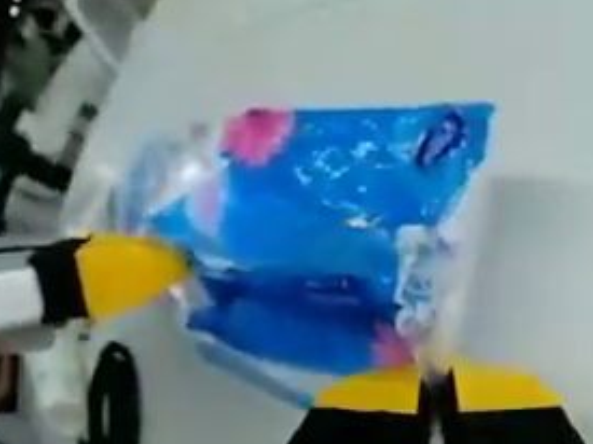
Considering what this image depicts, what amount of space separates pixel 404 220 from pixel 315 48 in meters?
0.187

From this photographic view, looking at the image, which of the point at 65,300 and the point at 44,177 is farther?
the point at 44,177

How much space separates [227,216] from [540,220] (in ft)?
0.376

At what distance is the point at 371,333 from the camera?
0.126m

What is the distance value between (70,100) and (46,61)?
310.7 cm

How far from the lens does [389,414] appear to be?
3.25 inches

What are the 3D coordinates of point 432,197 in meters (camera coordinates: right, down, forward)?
(0.037, -0.007, 0.121)

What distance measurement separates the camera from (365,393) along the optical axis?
9.2 cm

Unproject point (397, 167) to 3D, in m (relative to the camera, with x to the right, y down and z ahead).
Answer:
(0.031, -0.017, 0.135)

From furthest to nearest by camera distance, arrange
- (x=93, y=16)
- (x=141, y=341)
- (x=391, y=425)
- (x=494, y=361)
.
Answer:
(x=93, y=16), (x=141, y=341), (x=494, y=361), (x=391, y=425)

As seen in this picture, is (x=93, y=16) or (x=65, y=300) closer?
(x=65, y=300)

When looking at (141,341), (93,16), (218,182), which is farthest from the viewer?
(93,16)

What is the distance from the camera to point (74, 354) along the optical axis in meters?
0.415

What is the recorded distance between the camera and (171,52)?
0.533m

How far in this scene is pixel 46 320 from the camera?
162 mm

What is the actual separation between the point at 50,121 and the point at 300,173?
2500 millimetres

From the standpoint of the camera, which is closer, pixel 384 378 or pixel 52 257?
pixel 384 378

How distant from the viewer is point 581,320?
115 mm

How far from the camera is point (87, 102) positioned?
1.976 meters

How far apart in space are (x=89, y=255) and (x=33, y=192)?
1832mm

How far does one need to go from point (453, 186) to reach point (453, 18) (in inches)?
4.76

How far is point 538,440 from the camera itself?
6.6cm

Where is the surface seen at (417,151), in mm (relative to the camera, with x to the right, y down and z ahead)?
(36, -21, 132)
